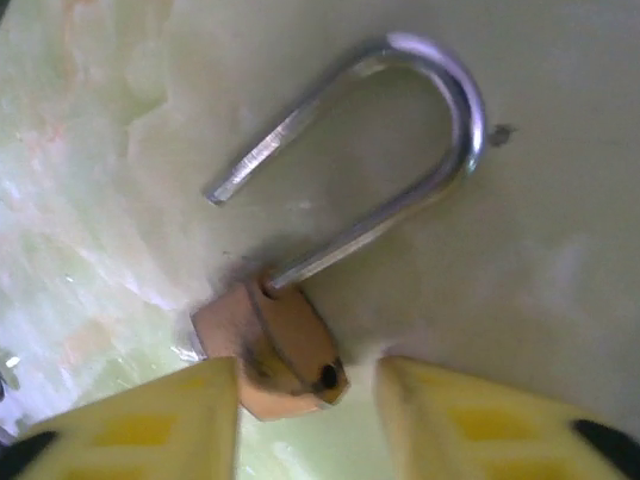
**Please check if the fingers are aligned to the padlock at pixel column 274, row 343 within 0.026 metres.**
yes

